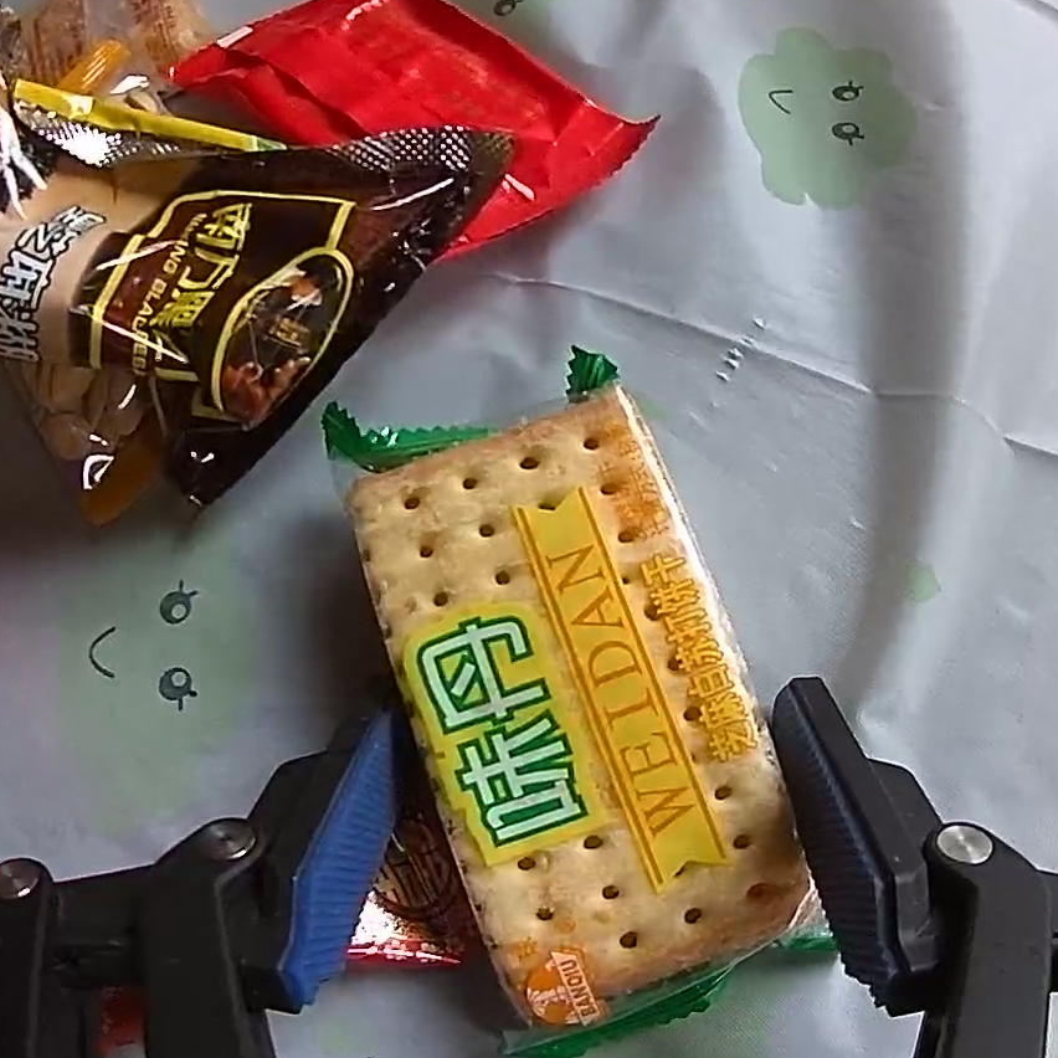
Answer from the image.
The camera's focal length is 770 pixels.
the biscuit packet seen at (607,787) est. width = 4.6 centimetres
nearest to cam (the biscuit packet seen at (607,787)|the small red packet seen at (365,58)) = the biscuit packet
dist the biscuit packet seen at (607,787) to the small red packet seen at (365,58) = 15.6 centimetres
